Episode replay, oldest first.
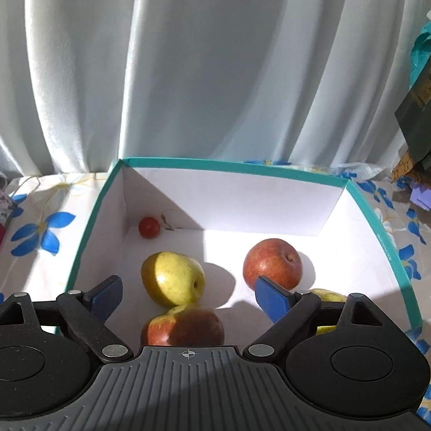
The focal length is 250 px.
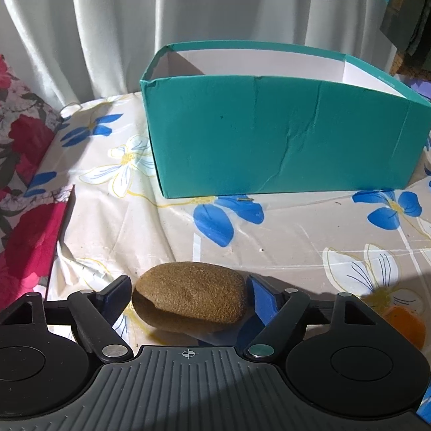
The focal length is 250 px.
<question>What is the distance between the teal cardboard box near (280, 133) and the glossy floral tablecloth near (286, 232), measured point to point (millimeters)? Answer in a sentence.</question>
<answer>Between the teal cardboard box near (280, 133) and the glossy floral tablecloth near (286, 232), the distance is 79 millimeters.</answer>
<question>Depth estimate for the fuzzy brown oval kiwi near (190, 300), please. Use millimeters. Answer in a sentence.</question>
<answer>Along the camera's viewing axis, the fuzzy brown oval kiwi near (190, 300) is 118 millimeters out.</answer>
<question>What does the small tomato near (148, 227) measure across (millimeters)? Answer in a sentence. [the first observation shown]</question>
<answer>A gripper closing on the small tomato near (148, 227) needs an opening of about 29 millimeters.</answer>
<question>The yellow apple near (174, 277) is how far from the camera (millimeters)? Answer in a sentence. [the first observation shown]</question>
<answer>Along the camera's viewing axis, the yellow apple near (174, 277) is 221 millimeters out.</answer>
